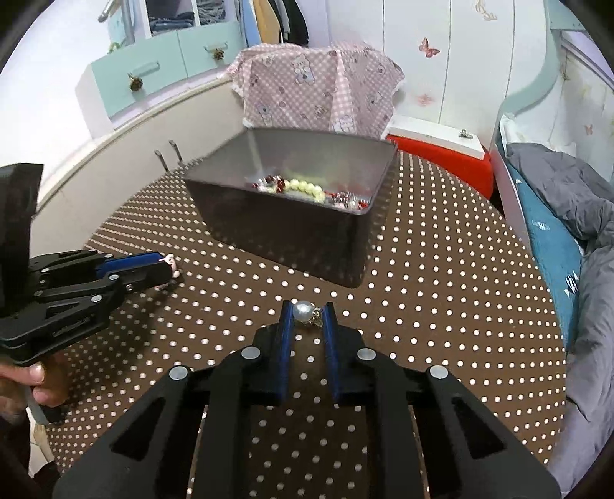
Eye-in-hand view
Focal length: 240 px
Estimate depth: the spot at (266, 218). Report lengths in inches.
5.7 in or so.
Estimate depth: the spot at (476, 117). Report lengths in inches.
39.3 in or so.
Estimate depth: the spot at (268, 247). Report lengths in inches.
6.7 in or so.
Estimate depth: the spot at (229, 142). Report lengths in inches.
7.5 in or so.
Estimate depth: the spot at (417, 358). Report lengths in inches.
4.9 in or so.
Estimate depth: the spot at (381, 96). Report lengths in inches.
38.6 in or so.
